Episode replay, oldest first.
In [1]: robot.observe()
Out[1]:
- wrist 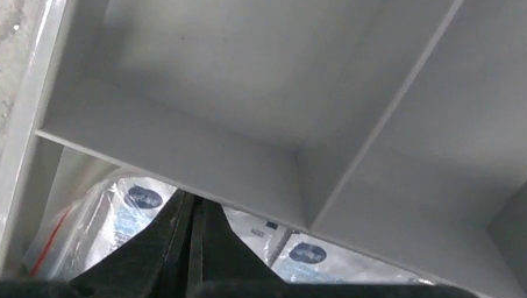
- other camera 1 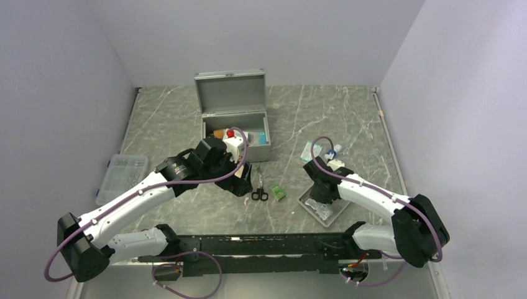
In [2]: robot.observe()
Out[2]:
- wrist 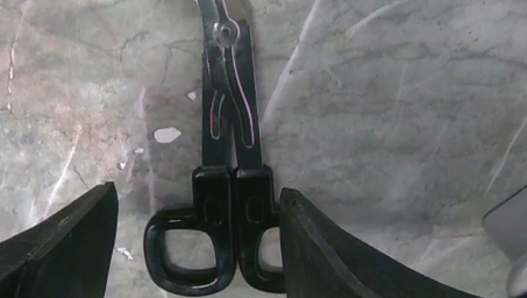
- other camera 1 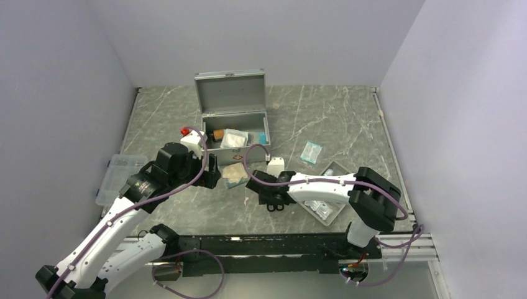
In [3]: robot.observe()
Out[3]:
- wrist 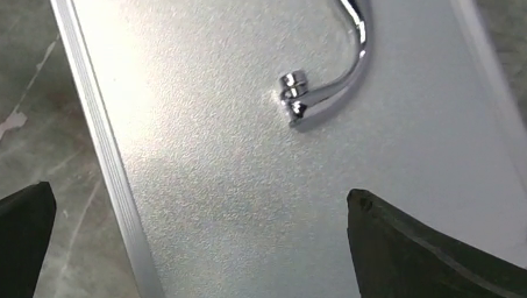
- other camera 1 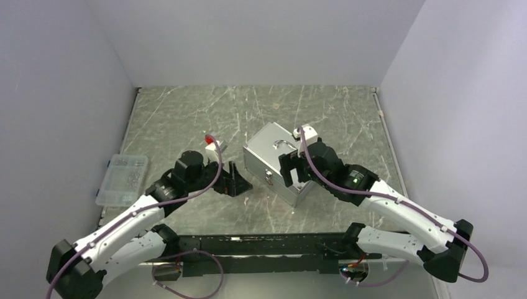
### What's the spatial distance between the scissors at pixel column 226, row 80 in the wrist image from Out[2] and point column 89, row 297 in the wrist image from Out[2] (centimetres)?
7.3 cm

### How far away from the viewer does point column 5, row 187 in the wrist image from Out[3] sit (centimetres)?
33.9 cm

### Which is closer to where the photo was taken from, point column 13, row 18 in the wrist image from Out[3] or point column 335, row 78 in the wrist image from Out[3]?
point column 335, row 78 in the wrist image from Out[3]

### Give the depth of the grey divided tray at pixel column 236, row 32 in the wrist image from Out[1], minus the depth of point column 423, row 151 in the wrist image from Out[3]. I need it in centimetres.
-6.2 cm

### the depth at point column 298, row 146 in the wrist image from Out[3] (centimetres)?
19.1 cm

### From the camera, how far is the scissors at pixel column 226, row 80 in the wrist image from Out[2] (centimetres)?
15.2 cm

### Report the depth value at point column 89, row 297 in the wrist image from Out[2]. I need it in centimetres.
11.5 cm

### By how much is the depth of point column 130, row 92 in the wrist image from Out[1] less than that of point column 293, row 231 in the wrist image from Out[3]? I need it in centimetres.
5.2 cm

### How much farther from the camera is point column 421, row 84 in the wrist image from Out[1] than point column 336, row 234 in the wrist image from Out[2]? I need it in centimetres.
3.3 cm

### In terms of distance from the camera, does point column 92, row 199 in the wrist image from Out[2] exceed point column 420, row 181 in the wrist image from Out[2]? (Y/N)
N

